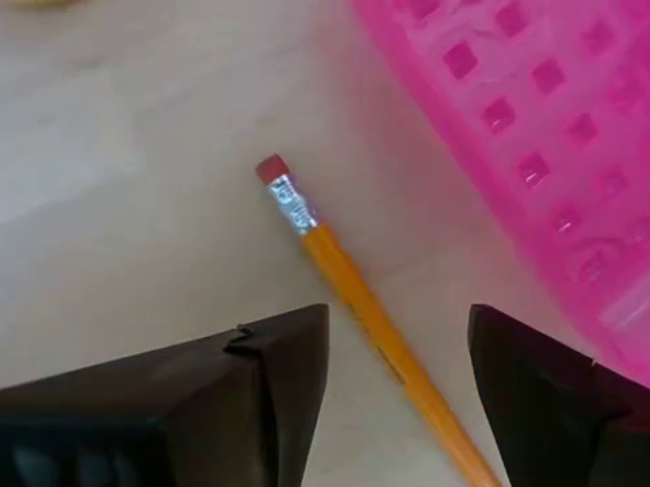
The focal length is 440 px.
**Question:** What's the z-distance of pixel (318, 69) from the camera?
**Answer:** 10.7 cm

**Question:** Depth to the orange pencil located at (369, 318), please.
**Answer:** 11.2 cm

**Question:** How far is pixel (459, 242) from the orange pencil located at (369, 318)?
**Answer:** 3.2 cm

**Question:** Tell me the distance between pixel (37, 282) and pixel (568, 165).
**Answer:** 13.6 cm

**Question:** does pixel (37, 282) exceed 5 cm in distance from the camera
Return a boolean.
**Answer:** true

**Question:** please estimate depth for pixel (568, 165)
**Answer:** 11.5 cm

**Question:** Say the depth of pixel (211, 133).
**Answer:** 10.5 cm

